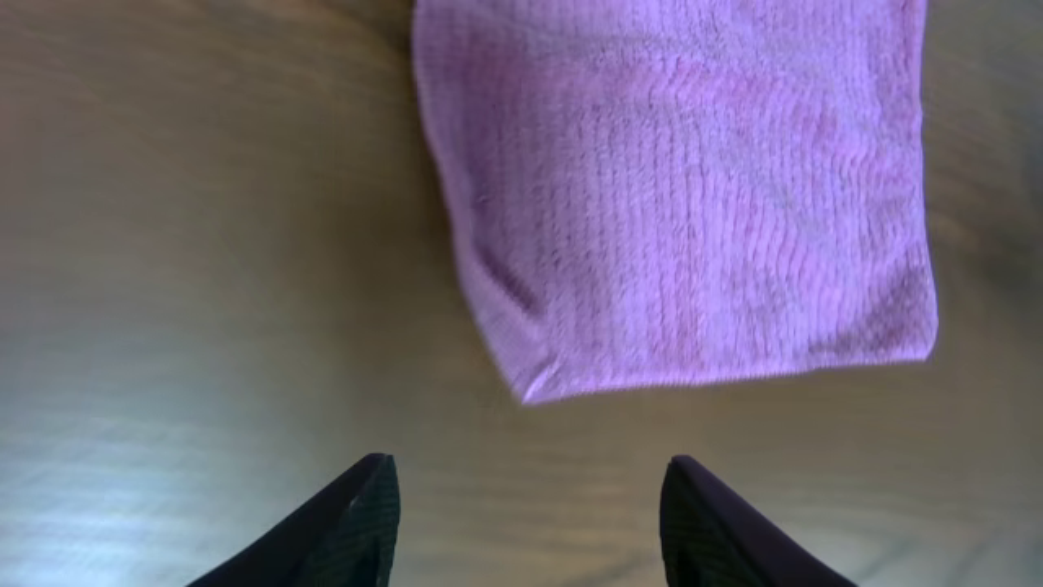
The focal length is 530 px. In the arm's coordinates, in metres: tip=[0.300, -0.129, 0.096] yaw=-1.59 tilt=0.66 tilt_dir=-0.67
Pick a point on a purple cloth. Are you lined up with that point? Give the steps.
Purple cloth: at (675, 137)
Where the gripper would land if it went straight down: (395, 400)
Error right in the image ≈ 0.125 m
Error up in the image ≈ 0.115 m
Image right, in the arm's axes = (cos(yaw), sin(yaw)) = (cos(-1.59), sin(-1.59)) = (-0.019, -1.000)
Image up, in the arm's axes = (-sin(yaw), cos(yaw)) = (1.000, -0.019)
Move = error right × image right + error up × image up = 0.125 × (-0.019, -1.000) + 0.115 × (1.000, -0.019) = (0.113, -0.127) m
Goal = tip + move = (0.300, -0.129) + (0.113, -0.127) = (0.413, -0.256) m
Length of the move = √(0.113² + (-0.127)²) = 0.170 m
Lined up (within 0.02 m)? 0.170 ≥ 0.02, so no
